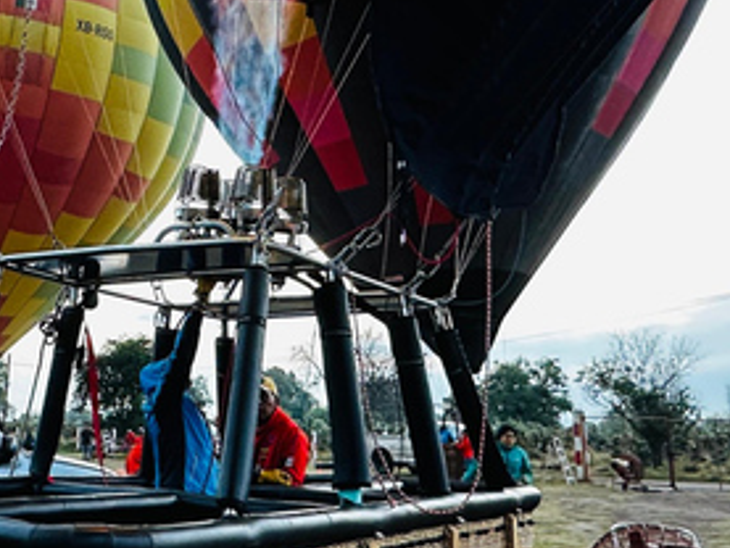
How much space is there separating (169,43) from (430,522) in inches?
377

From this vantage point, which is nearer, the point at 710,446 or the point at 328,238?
the point at 328,238

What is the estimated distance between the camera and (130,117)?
16.3 meters

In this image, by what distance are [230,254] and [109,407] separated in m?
29.8

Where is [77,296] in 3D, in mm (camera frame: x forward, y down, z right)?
(3797, 89, -1177)

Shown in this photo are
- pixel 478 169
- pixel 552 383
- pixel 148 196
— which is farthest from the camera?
pixel 552 383

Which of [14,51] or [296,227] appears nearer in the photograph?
[296,227]

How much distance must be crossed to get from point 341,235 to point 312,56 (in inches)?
92.5

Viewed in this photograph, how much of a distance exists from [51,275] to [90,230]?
44.6 ft

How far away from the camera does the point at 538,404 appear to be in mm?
47650

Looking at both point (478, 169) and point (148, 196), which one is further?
point (148, 196)

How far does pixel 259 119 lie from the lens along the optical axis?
10.0 metres

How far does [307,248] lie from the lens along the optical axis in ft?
11.3

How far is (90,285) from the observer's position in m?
3.64

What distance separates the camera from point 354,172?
404 inches

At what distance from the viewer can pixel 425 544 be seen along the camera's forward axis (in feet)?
12.1

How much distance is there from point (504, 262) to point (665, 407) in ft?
92.8

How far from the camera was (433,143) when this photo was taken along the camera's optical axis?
192 inches

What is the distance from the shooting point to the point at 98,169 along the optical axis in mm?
16374

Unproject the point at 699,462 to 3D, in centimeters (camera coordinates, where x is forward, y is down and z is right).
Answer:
(3227, 641, 1141)

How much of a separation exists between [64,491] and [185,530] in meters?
1.98

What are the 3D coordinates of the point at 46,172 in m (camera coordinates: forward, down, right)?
(15.77, -1.74, -5.45)

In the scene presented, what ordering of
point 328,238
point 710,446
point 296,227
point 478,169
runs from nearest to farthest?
point 296,227 → point 478,169 → point 328,238 → point 710,446
